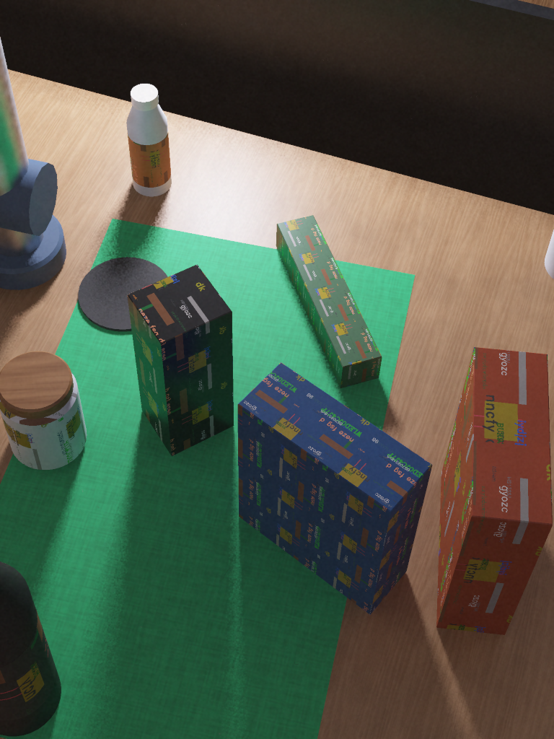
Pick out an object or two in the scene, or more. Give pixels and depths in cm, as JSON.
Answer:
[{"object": "box", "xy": [183, 358], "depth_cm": 108.6}, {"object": "coaster", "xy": [113, 289], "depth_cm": 132.4}]

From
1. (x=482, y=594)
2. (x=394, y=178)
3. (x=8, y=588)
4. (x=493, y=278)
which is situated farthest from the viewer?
(x=394, y=178)

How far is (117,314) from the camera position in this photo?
1.304 meters

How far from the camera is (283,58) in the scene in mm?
1493

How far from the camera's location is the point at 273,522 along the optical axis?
3.667ft

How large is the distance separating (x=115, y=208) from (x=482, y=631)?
64.7 centimetres

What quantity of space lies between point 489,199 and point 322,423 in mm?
538

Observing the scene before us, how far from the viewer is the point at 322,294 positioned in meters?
1.281

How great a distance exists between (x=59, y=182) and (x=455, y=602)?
2.304 ft

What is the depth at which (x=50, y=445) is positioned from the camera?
45.32 inches

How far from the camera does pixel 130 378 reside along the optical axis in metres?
1.259

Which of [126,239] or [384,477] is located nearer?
[384,477]

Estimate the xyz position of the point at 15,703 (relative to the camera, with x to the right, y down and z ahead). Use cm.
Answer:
(-21.4, 27.3, 97.7)

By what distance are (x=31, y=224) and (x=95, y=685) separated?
1.571 feet

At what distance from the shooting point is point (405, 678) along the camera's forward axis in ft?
3.523

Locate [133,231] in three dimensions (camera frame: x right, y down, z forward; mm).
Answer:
(-166, -160, 1380)

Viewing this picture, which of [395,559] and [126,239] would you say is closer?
[395,559]

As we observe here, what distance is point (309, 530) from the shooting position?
1.074m
